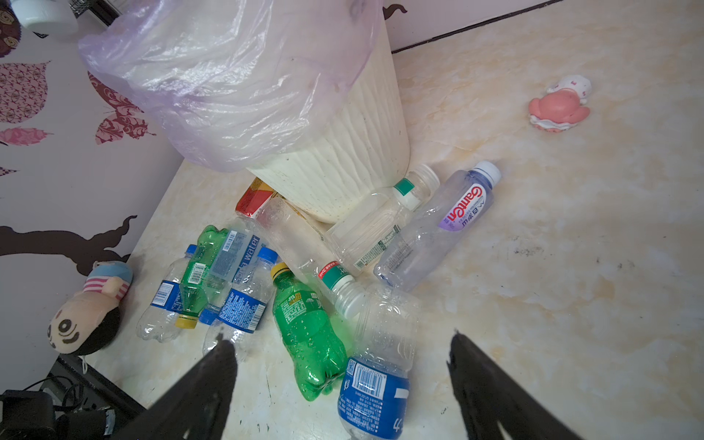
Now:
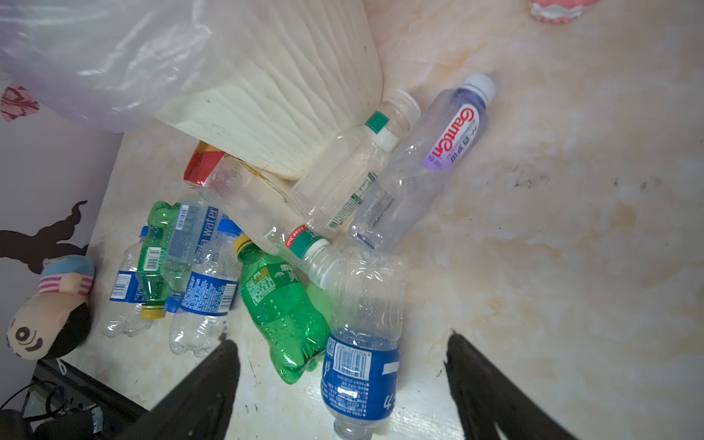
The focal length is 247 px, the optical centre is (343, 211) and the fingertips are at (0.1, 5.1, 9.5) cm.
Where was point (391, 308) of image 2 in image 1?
[405, 341]
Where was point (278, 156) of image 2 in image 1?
[321, 202]
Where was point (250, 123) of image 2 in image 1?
[309, 176]
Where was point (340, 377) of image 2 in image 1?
[358, 393]
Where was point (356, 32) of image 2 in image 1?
[395, 121]
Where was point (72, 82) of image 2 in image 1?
[213, 141]
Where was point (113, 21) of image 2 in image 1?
[257, 113]
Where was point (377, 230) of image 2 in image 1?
[397, 273]
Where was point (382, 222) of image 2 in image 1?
[402, 267]
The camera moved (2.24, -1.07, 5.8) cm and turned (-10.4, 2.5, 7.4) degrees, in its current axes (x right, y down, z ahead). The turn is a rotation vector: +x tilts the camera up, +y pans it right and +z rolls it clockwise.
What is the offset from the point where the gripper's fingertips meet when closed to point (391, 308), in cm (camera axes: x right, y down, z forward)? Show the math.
Same point in image 1: (405, 341)
Lens distortion: small, but non-square pixels can throw off triangulation
Estimated depth ≈ 20.9 cm
Right of the camera ≈ 4.0 cm
Down from the camera ≈ 7.6 cm
From the fingertips = (right, down, depth) - fingertips = (4.0, 7.6, 20.9) - (0.1, 5.1, 9.5) = (3.9, 2.5, 11.4) cm
Is that point where the fingertips would close? no
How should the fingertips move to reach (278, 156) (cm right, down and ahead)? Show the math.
Same point in image 1: (321, 202)
Lens distortion: small
Without the rotation = (321, 202) rotated by (10.4, -2.5, -7.4) degrees = (306, 160)
Parallax in x = 306 - 278 = 28 px
Pixels from centre = 306 - 343 = -37 px
Depth = (focal length * move right - pixels from centre * move ahead) / parallax = (247 * 2.24 - (-37) * 5.8) / 28 = (553.28 - (-214.6)) / 28 = 767.88 / 28 = 27.4 cm
Right of the camera ≈ -7.3 cm
Down from the camera ≈ -5.7 cm
From the fingertips = (right, down, depth) - fingertips = (-7.3, -5.7, 27.4) - (0.1, 5.1, 9.5) = (-7.4, -10.8, 17.9) cm
Is that point where the fingertips would close? no
